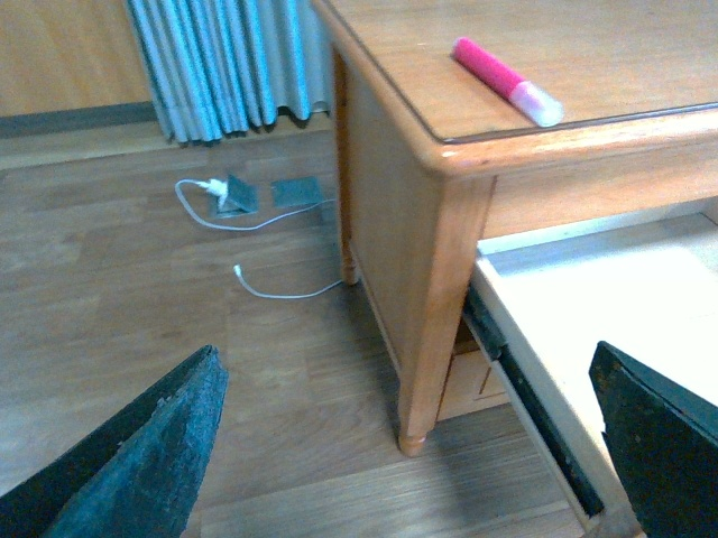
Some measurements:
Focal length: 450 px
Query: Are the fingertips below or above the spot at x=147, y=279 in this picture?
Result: below
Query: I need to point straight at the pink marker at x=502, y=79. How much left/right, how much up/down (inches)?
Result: 3.5 in to the right / 1.3 in up
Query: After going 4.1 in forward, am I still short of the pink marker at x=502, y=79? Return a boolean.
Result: true
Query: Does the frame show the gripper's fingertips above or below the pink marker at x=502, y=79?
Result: below
